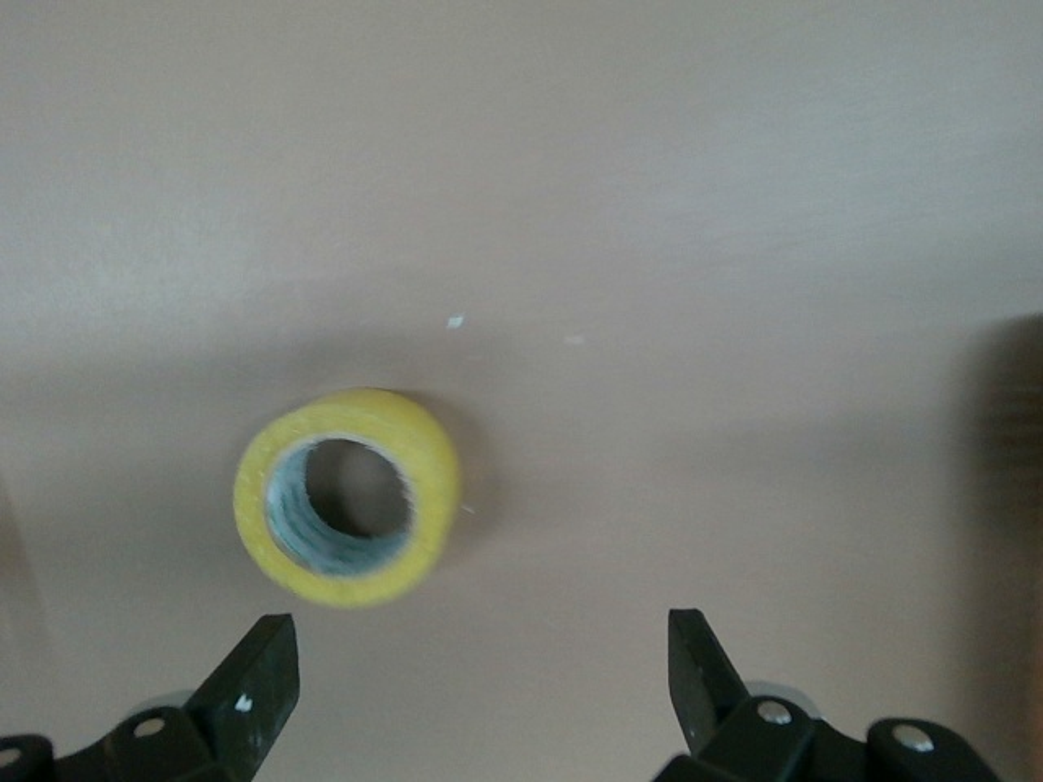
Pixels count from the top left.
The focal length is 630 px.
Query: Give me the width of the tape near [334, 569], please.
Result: 10.9 cm.
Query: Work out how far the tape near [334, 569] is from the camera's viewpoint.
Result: 32.2 cm.
